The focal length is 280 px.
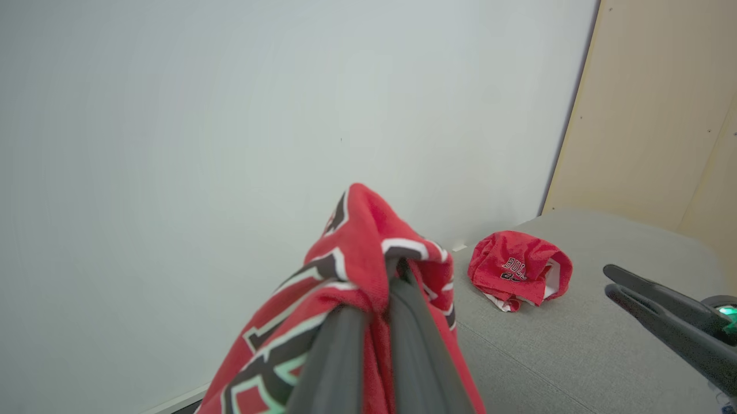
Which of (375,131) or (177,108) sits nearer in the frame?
(177,108)

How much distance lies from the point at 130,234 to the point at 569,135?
5.601 ft

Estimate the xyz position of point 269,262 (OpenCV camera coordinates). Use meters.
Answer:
(-0.218, 0.093, 0.618)

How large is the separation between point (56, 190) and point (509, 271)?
0.724 meters

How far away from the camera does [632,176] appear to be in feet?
3.942

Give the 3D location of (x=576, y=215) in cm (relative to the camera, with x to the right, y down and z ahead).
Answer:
(67.8, -1.6, 89.5)

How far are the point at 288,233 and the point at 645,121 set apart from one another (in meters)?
1.519

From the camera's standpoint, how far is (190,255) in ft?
1.666

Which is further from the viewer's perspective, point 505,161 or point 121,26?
point 505,161

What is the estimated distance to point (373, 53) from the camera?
611 millimetres

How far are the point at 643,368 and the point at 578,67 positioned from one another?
1.437 metres

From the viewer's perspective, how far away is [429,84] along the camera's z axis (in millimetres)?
740

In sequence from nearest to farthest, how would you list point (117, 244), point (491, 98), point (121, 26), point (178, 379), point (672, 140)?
point (121, 26)
point (117, 244)
point (178, 379)
point (491, 98)
point (672, 140)

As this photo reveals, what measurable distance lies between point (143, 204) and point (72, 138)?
125 millimetres

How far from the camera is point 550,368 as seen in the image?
0.402 meters

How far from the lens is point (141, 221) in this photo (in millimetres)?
442

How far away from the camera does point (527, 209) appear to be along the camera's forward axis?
1.427 m

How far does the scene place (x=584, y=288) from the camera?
1.754ft

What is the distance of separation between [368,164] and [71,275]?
586 mm

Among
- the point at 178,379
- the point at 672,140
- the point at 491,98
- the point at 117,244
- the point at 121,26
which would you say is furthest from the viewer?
the point at 672,140

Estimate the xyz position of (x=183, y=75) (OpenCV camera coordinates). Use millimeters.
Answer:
(-285, -224, 419)

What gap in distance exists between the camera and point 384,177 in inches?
29.62

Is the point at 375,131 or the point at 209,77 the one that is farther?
the point at 375,131
